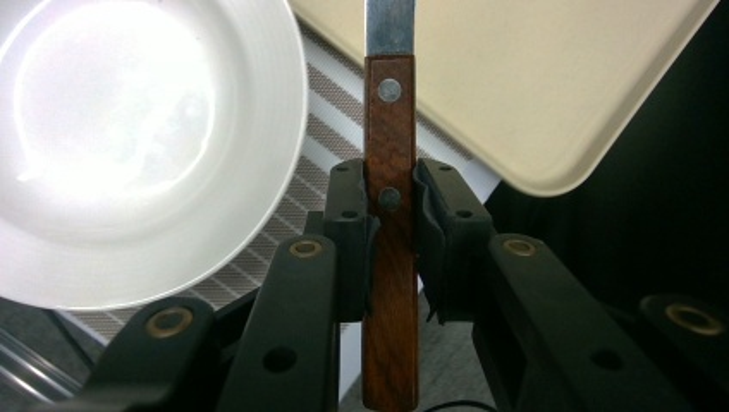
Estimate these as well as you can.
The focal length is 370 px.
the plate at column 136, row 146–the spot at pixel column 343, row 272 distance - 18.5 centimetres
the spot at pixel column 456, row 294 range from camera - 8.0 centimetres
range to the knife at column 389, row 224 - 9.8 centimetres
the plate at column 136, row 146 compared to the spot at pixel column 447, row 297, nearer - the spot at pixel column 447, row 297
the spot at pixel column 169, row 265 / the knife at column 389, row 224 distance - 14.1 centimetres
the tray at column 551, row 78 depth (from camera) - 22.6 centimetres
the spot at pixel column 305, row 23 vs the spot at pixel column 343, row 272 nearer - the spot at pixel column 343, row 272
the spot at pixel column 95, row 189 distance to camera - 20.4 centimetres
